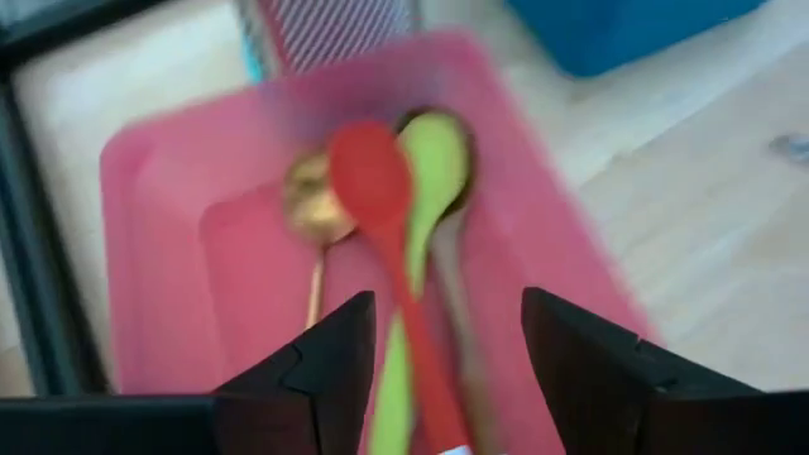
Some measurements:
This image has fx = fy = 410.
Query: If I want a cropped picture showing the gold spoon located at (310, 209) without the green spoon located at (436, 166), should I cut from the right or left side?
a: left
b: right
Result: b: right
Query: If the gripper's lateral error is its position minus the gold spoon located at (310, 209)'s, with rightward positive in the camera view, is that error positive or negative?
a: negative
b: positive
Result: b: positive
